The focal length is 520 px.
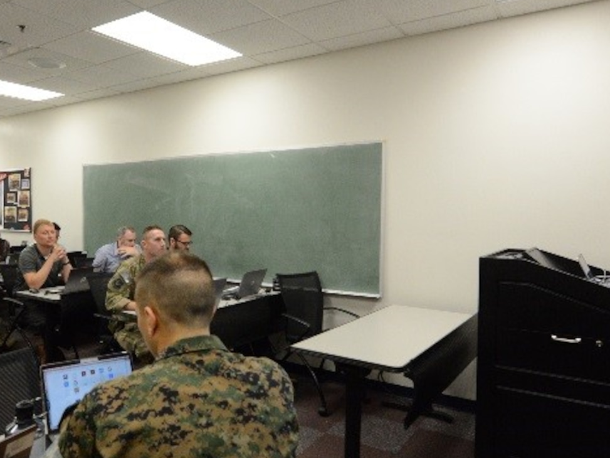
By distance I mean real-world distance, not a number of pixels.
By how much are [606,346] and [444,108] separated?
2.11 metres

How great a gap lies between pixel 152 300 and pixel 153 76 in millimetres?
4332

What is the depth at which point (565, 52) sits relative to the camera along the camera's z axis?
382cm

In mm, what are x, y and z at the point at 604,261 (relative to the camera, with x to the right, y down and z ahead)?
(1881, 221, 3734)

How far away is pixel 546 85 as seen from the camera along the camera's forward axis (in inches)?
152

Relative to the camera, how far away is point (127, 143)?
224 inches

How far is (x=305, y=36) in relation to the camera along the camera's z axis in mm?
4113

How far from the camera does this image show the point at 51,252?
4.75m

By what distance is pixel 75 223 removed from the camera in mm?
6174

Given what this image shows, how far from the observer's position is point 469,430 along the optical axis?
148 inches

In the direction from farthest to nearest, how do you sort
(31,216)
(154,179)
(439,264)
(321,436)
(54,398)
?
(31,216) > (154,179) > (439,264) > (321,436) > (54,398)

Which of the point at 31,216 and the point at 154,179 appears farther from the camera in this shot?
the point at 31,216

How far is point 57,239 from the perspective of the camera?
5.45 metres

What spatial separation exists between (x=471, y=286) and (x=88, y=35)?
3462 millimetres

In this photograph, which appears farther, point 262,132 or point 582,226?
point 262,132

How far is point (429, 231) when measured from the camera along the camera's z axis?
4216mm

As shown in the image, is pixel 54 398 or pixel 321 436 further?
pixel 321 436

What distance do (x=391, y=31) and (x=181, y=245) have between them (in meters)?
2.34

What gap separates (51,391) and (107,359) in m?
0.21

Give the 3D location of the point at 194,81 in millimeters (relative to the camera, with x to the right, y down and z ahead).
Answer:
(-1166, -1507, 5231)

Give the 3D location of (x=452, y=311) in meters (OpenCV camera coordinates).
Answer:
(1.06, 0.62, 4.10)

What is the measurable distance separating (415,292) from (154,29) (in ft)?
9.39

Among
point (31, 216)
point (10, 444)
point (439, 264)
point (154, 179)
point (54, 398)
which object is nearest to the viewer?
point (10, 444)
